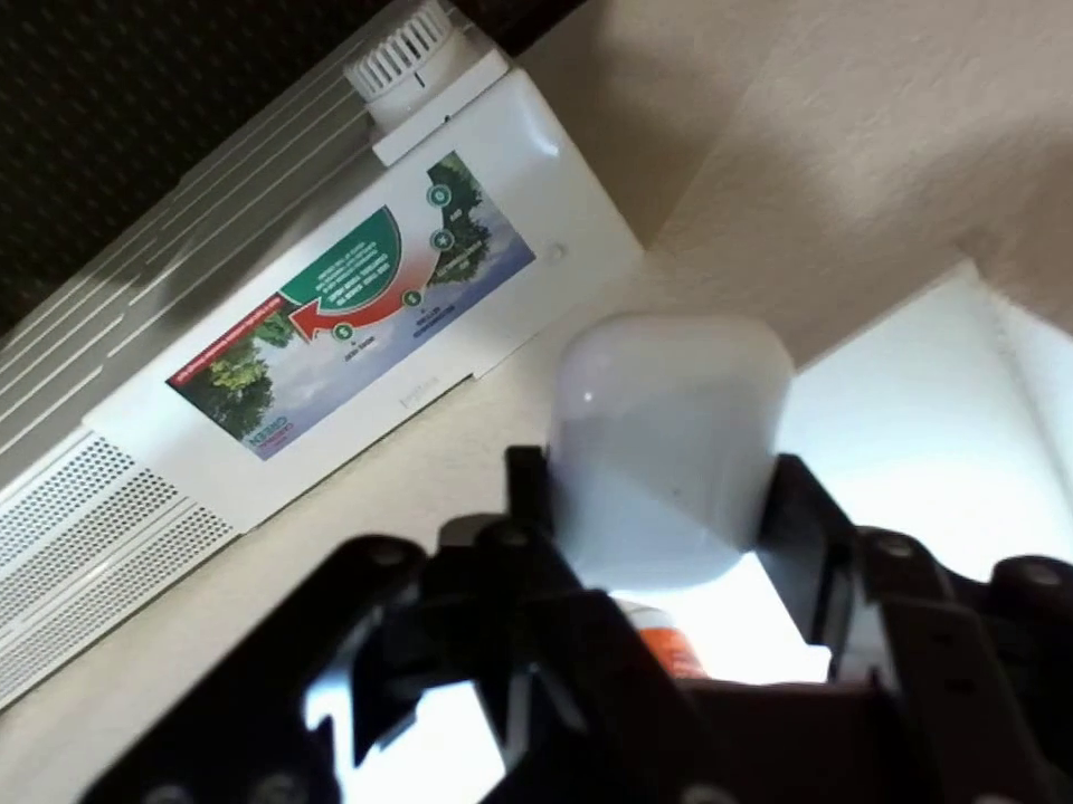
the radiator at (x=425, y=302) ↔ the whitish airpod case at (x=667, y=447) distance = 329 mm
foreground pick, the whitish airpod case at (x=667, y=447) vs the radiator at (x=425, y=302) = the whitish airpod case
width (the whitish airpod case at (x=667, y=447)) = 43 mm
